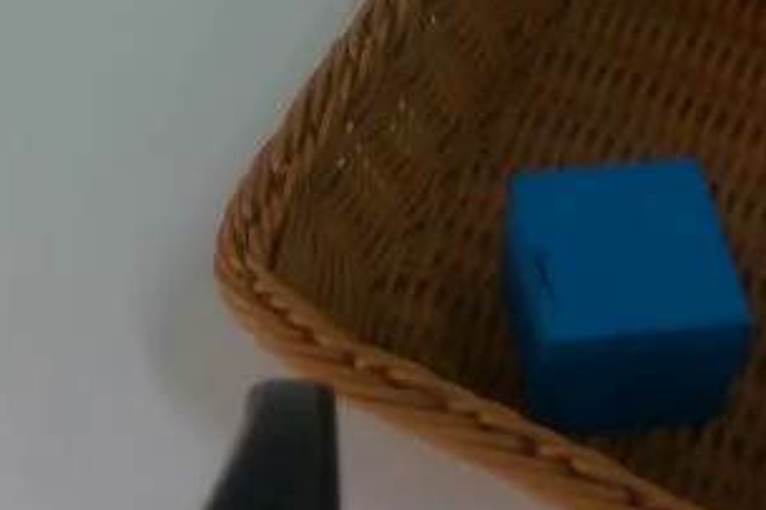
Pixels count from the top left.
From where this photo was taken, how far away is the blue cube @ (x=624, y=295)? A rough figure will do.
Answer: 377 mm
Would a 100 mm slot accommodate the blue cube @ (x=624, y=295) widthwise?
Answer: yes
